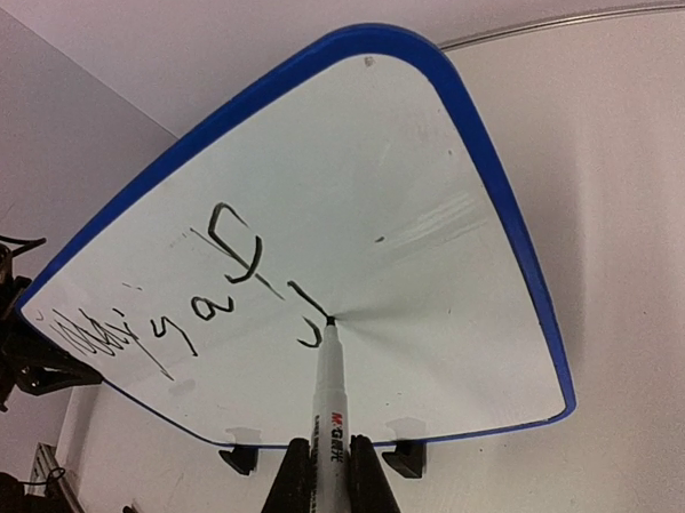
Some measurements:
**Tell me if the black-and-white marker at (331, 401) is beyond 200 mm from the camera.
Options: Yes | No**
No

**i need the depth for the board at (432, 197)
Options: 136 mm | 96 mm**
96 mm

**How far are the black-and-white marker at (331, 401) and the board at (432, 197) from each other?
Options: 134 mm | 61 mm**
61 mm

